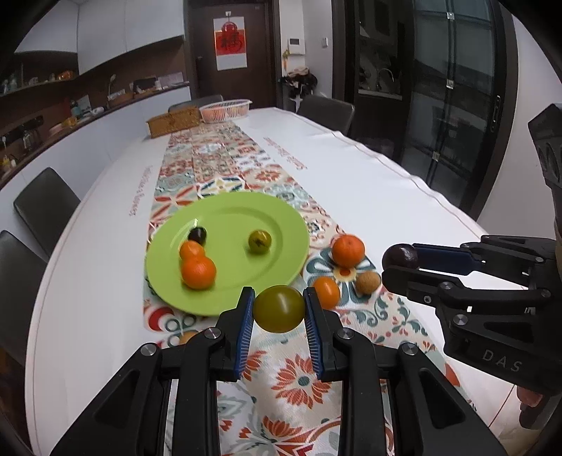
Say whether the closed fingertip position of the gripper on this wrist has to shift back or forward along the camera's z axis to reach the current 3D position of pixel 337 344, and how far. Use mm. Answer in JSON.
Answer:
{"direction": "back", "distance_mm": 54}

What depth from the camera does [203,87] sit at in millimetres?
1806

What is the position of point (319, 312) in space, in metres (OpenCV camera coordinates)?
(0.020, 0.036, 0.099)

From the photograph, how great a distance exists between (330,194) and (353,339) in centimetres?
33.7

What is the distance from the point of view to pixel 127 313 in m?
0.212

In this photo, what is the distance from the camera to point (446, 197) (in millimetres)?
1080

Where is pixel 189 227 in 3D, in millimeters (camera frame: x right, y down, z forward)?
(-135, -17, 309)

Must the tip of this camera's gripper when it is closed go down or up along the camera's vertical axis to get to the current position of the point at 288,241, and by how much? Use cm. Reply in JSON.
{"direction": "up", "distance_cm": 3.1}

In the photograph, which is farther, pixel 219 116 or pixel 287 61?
pixel 287 61

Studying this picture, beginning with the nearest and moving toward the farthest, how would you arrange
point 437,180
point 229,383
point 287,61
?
point 229,383 → point 437,180 → point 287,61

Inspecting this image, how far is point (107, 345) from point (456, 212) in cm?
63.1

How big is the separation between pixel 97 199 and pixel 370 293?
0.678 metres

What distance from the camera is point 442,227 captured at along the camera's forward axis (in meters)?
0.309

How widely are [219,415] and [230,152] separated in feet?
1.902

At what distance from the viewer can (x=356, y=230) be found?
308mm

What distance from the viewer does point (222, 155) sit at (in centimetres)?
54.4

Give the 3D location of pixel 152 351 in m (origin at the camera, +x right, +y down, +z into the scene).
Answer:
(-0.048, 0.043, 0.063)

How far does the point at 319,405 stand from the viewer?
0.145 metres

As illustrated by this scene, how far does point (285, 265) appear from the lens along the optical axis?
24.4 centimetres

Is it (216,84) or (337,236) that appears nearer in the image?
(337,236)

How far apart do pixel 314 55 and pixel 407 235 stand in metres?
2.278

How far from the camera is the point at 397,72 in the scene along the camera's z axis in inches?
77.93

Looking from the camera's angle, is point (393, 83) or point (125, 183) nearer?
point (125, 183)

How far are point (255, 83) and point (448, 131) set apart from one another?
6.605ft

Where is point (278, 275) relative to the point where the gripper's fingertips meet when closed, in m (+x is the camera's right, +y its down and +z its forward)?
(0.000, 0.006, 0.103)

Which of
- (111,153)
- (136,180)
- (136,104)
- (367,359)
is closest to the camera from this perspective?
(367,359)

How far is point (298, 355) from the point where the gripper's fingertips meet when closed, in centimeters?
9.5
